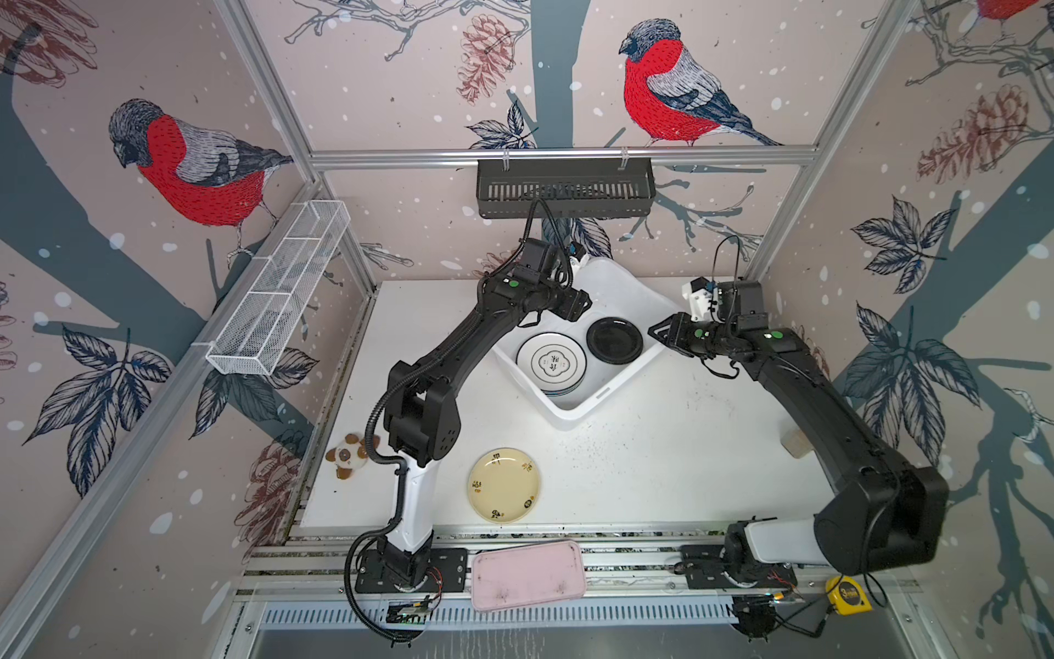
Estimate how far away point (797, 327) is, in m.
1.041
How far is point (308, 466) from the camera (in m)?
0.932
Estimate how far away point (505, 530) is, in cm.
81.6
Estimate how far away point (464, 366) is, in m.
0.566
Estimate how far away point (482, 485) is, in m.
0.851
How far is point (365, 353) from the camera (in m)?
1.096
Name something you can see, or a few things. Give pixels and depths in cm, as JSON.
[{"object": "yellow plate", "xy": [503, 486], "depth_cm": 85.2}, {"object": "white plate black rim", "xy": [554, 361], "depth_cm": 102.7}, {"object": "black hanging wire basket", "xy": [505, 189], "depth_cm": 95.6}, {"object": "pink pad", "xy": [513, 575], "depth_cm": 71.6}, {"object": "horizontal aluminium rail", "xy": [570, 155], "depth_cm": 95.7}, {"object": "aluminium frame post", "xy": [319, 188], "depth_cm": 98.1}]
